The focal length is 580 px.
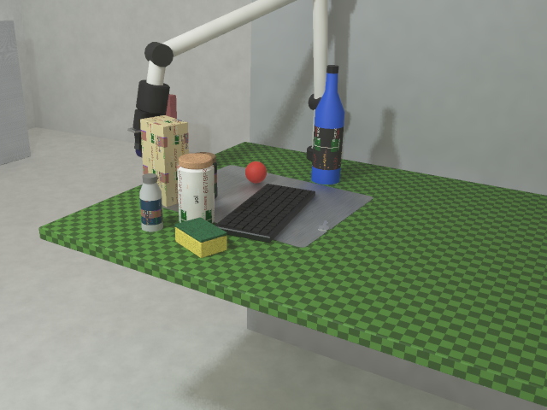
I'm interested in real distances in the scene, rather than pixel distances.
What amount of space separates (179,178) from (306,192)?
346 millimetres

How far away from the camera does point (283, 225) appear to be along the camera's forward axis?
1.243 m

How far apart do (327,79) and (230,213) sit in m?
0.442

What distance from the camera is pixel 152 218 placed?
120.8 cm

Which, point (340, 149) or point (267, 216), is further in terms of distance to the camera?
point (340, 149)

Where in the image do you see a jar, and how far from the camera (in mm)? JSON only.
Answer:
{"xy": [196, 187], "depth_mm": 1197}

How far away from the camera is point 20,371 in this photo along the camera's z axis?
6.375 feet

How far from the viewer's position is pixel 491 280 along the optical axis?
106.5 cm

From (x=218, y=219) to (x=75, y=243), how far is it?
0.305 m

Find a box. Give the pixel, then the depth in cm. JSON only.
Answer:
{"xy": [164, 152], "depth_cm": 129.7}

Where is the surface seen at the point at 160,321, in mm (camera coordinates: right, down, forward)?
(-440, 453, 2249)

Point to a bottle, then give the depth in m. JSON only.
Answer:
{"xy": [150, 203], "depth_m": 1.196}

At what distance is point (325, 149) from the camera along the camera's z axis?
1495mm

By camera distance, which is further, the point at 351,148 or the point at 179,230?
the point at 351,148

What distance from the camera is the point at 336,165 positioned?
151.7cm

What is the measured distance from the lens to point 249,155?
5.750 feet

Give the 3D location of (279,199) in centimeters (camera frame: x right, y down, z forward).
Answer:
(1.5, -1.3, 136.7)

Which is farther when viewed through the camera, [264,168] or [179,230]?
[264,168]

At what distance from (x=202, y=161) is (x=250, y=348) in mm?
1102

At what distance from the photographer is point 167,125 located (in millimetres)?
1290
